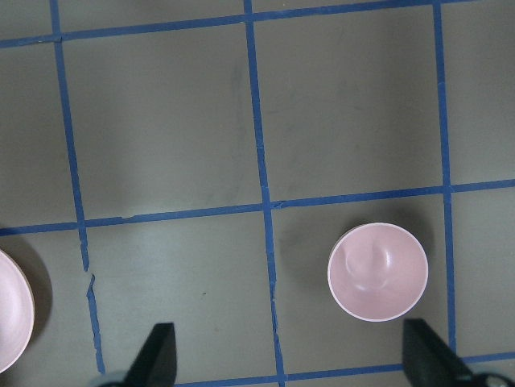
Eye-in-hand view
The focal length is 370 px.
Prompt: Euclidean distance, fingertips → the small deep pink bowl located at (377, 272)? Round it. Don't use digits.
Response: fourteen inches

